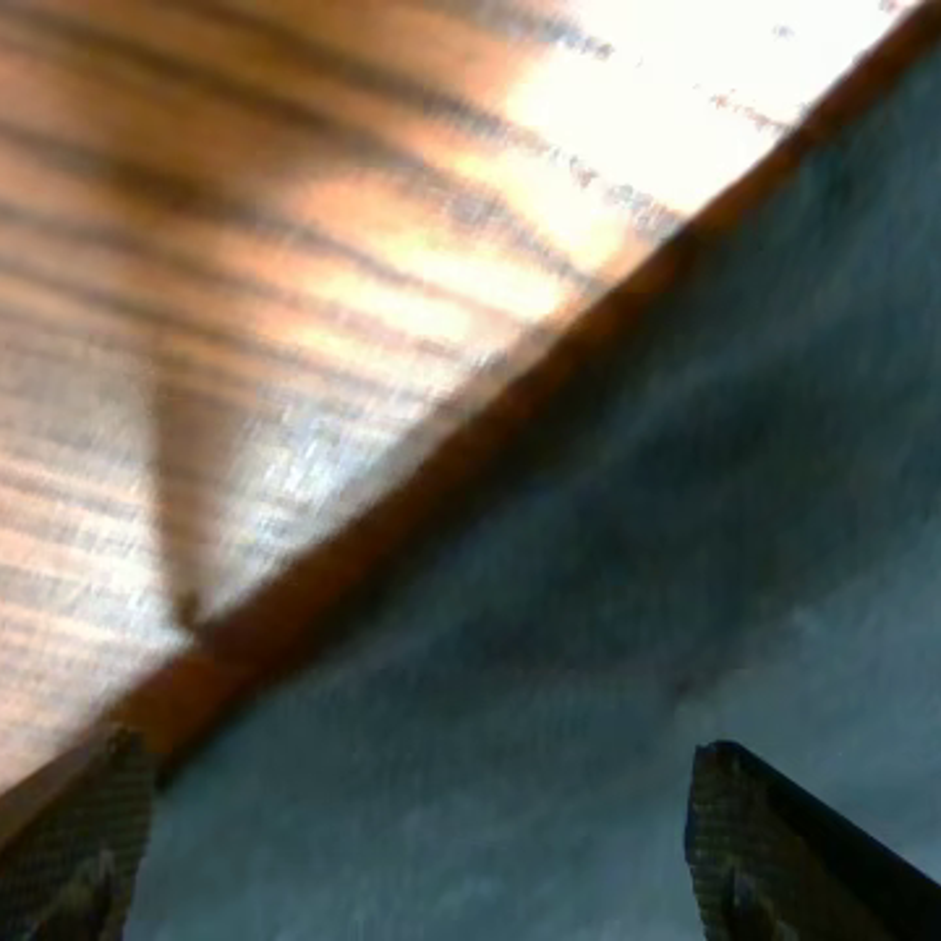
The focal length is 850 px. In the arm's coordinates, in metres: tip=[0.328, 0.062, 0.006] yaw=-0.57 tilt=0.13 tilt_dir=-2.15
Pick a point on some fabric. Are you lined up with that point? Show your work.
Fabric: pixel (856, 544)
Where the gripper would land: (419, 665)
Error right in the picture ≈ 0.051 m
Error up in the picture ≈ 0.021 m
Picture right, in the arm's axes = (cos(yaw), sin(yaw)) = (cos(-0.57), sin(-0.57)) = (0.842, -0.540)
Picture up, in the arm's axes = (-sin(yaw), cos(yaw)) = (0.540, 0.842)
Move = error right × picture right + error up × picture up = 0.051 × (0.842, -0.540) + 0.021 × (0.540, 0.842) = (0.054, -0.010) m
Goal = tip + move = (0.328, 0.062) + (0.054, -0.010) = (0.382, 0.052) m
Length of the move = √(0.054² + (-0.010)²) = 0.055 m
Lined up (within 0.02 m)? 0.055 ≥ 0.02, so no
